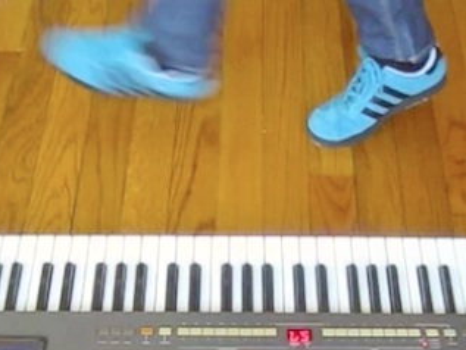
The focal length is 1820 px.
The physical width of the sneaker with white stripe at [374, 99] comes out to 0.09 m.
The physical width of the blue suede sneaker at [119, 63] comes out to 0.10 m.
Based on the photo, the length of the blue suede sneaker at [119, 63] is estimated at 0.24 m.
